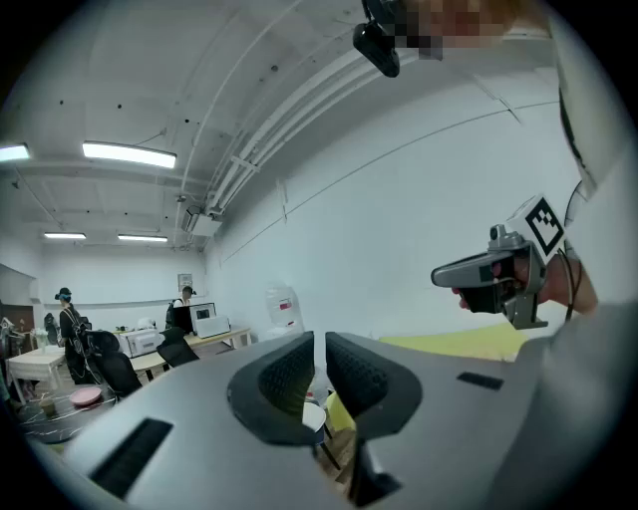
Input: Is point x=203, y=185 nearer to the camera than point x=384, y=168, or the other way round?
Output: Point x=384, y=168.
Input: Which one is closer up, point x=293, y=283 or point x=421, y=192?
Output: Point x=421, y=192.
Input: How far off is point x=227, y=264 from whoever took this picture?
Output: Approximately 10.2 feet.
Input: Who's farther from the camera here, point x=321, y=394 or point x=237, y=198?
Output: Point x=237, y=198.
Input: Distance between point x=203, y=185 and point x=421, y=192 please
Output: Approximately 11.7 feet.
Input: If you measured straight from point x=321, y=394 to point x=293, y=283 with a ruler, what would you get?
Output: Approximately 4.0 feet.
